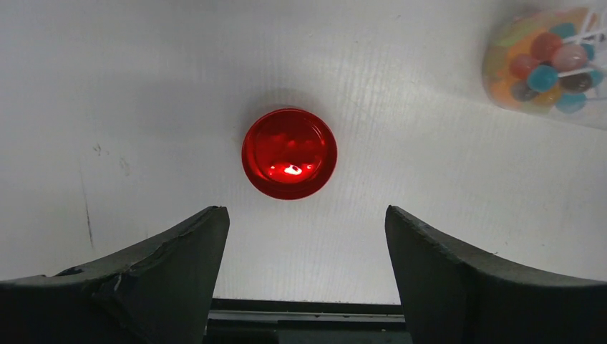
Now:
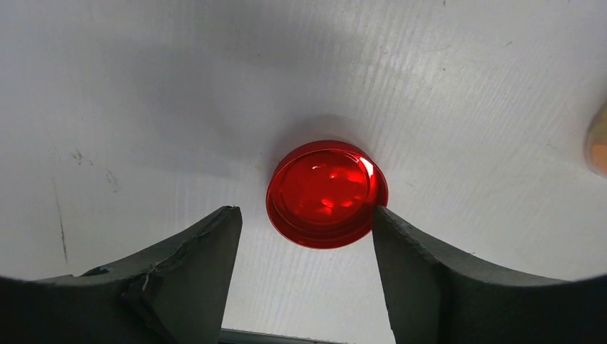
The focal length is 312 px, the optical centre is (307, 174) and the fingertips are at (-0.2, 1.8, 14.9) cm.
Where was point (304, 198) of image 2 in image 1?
[273, 159]
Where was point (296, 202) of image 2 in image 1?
[268, 164]
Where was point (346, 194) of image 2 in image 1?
[307, 152]
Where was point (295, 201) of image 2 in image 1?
[267, 163]
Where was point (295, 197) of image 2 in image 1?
[266, 160]
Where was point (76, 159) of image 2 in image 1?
[96, 151]
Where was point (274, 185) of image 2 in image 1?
[247, 151]
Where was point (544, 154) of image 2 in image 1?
[456, 97]
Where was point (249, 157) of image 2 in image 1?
[225, 132]
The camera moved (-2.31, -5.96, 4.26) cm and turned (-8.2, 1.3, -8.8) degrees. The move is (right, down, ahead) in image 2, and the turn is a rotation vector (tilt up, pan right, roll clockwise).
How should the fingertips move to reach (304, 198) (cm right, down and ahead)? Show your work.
Match in image 1: (273, 159)
Lens distortion: small
Corrected for the turn = (273, 159) rotated by (8.2, -1.3, 8.8) degrees = (271, 108)
Shift in y = 108 − 198 = -90 px
Pixels from centre = 108 − 174 = -66 px
Depth = (focal length × move down − pixels from centre × move ahead) / shift = (312 × (-5.96) − (-66) × 4.26) / (-90) = (-1859.52 − (-281.16)) / (-90) = -1578.36 / (-90) = 17.5 cm
Right of the camera = (x − centre x) × depth / focal length = (304 − 307) × 17.5 / 312 = -0.2 cm
Down from the camera = (y − centre y) × depth / focal length = (198 − 174) × 17.5 / 312 = 1.3 cm
Offset = (right, down, depth) − fingertips = (-0.2, 1.3, 17.5) − (-0.2, 1.8, 14.9) = (0.0, -0.5, 2.6) cm
Would the fingertips close on that exact spot? no
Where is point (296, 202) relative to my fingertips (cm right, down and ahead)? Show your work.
Match in image 1: (268, 164)
Lens distortion: small
Corrected for the turn = (268, 164) rotated by (8.2, -1.3, 8.8) degrees = (266, 112)
Shift in y = 112 − 202 = -90 px
Pixels from centre = 112 − 174 = -62 px
Depth = (focal length × move down − pixels from centre × move ahead) / shift = (312 × (-5.96) − (-62) × 4.26) / (-90) = (-1859.52 − (-264.12)) / (-90) = -1595.4 / (-90) = 17.7 cm
Right of the camera = (x − centre x) × depth / focal length = (296 − 307) × 17.7 / 312 = -0.6 cm
Down from the camera = (y − centre y) × depth / focal length = (202 − 174) × 17.7 / 312 = 1.6 cm
Offset = (right, down, depth) − fingertips = (-0.6, 1.6, 17.7) − (-0.2, 1.8, 14.9) = (-0.4, -0.2, 2.8) cm
Would the fingertips close on that exact spot? no
